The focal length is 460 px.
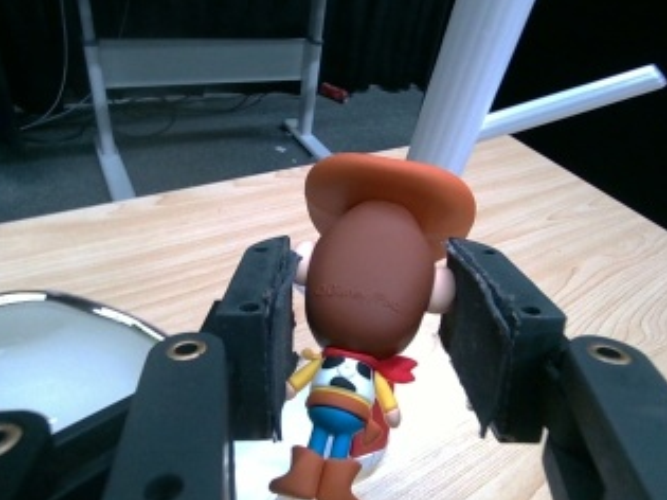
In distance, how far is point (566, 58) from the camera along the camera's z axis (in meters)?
0.964

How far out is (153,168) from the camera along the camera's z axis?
1.570 meters

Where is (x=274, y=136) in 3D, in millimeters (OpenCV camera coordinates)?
(-243, -463, 1876)

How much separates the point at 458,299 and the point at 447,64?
7.4 centimetres

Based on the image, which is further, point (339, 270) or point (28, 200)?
point (28, 200)

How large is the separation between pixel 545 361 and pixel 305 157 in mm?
1761

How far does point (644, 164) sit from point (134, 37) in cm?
159.0

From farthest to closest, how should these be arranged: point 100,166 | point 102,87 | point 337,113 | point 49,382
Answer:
1. point 337,113
2. point 100,166
3. point 102,87
4. point 49,382

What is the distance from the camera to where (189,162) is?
5.349 ft

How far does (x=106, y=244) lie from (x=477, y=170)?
400 mm

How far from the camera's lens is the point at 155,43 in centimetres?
139.7

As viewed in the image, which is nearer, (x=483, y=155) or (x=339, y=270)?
(x=339, y=270)

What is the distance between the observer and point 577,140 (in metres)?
0.973

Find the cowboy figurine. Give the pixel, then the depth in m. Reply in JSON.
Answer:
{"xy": [373, 346], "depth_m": 0.088}

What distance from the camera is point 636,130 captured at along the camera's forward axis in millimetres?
880

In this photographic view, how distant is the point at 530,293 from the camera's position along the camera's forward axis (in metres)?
0.080

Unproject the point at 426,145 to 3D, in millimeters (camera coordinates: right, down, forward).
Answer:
(29, -33, 145)

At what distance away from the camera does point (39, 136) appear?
1.627 metres
